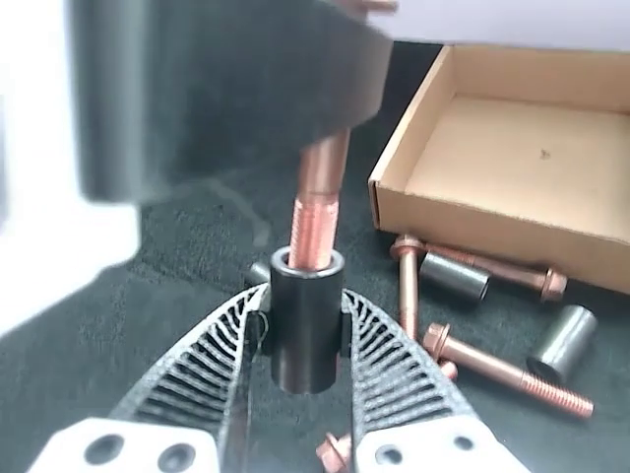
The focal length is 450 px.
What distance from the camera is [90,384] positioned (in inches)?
10.36

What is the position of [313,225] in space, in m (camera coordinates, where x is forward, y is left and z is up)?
(0.105, 0.000, 0.001)

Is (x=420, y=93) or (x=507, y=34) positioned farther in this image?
(x=507, y=34)

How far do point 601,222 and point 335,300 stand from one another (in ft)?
0.675

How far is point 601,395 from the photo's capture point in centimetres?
19.9

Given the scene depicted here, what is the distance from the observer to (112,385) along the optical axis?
10.22 inches

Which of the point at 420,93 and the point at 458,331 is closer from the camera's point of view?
the point at 458,331

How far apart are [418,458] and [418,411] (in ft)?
0.040

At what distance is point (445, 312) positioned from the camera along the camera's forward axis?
237mm

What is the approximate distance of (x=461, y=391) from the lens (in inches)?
8.39

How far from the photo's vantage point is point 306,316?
0.112 m

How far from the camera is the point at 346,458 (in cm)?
19.2

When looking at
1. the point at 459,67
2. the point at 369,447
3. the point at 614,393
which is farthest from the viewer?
the point at 459,67

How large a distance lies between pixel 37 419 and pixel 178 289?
105 mm

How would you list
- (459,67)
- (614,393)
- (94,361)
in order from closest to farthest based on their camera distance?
(614,393)
(94,361)
(459,67)

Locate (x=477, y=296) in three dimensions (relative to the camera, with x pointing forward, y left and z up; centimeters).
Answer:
(22.5, -8.3, -3.3)

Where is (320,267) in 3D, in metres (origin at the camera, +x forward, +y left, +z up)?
(0.110, -0.002, -0.009)

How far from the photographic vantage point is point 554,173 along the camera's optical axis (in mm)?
277

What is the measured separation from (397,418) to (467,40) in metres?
0.381

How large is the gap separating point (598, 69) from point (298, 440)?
0.944ft

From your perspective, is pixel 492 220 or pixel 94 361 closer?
pixel 492 220

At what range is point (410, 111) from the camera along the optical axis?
276 millimetres

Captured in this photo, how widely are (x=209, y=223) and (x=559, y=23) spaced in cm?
30.7
